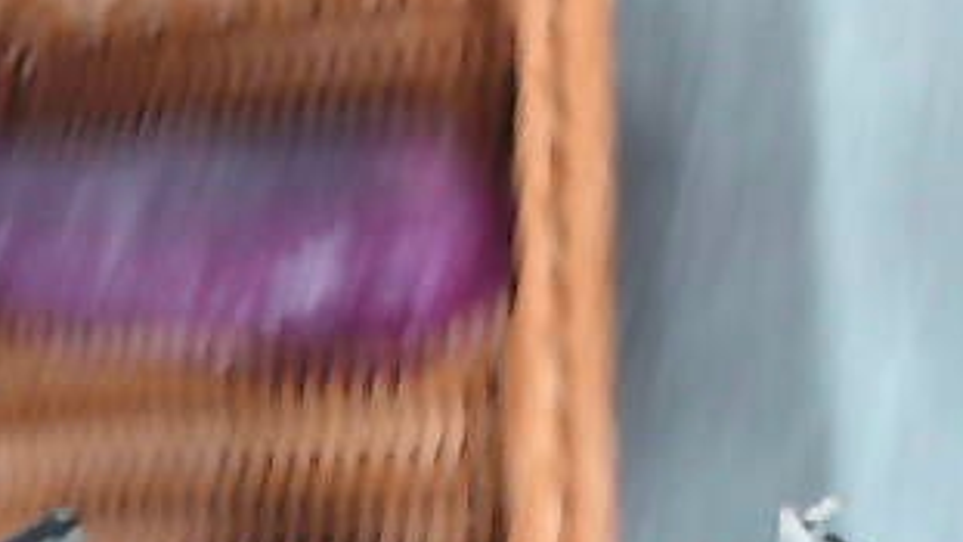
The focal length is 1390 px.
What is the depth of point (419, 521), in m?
0.270
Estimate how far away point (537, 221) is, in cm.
21.0
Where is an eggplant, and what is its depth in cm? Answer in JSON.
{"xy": [270, 240], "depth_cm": 21.7}
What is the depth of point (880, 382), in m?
0.250
